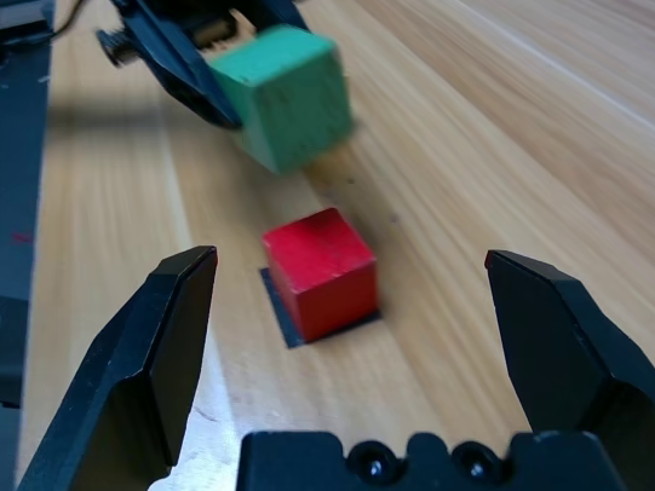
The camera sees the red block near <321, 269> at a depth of 20.8 cm.
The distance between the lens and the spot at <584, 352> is 8.6 cm.
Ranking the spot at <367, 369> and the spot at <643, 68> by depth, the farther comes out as the spot at <643, 68>.
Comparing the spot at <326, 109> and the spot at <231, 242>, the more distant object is the spot at <231, 242>.
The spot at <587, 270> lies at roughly 24.3 cm from the camera.
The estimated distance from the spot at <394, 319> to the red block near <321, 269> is 5.0 cm.
